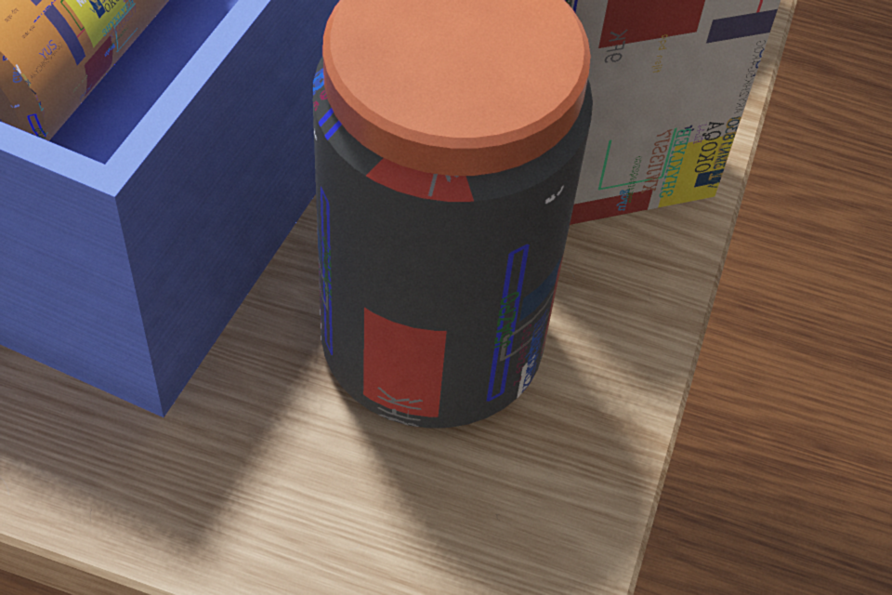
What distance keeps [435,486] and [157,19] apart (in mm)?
245

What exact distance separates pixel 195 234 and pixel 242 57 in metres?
0.059

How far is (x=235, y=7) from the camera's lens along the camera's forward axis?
16.68 inches

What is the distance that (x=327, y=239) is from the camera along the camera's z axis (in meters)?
0.423

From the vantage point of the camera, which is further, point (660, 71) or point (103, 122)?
point (103, 122)

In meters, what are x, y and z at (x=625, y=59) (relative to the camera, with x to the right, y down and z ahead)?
(0.060, -0.080, 0.465)

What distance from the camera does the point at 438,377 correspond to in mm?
447

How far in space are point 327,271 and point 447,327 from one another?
0.144 ft

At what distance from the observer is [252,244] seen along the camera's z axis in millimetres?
493

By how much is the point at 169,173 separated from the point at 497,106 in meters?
0.103

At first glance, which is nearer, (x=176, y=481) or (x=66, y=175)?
(x=66, y=175)

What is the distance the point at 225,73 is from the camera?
41.6cm

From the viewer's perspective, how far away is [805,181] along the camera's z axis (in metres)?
1.800

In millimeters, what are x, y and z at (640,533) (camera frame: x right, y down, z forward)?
(65, 78, 462)

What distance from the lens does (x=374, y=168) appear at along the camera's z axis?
0.376m

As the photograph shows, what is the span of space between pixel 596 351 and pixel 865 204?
137.7 centimetres

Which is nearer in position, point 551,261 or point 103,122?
point 551,261

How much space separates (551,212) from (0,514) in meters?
0.208

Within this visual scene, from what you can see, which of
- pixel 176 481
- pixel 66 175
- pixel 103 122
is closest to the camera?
pixel 66 175

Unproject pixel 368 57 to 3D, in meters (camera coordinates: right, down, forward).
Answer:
(-0.021, -0.065, 0.375)

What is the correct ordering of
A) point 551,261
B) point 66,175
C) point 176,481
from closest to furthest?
point 66,175, point 551,261, point 176,481

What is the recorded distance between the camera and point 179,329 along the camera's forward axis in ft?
1.510

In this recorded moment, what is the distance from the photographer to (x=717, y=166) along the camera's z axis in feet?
1.741
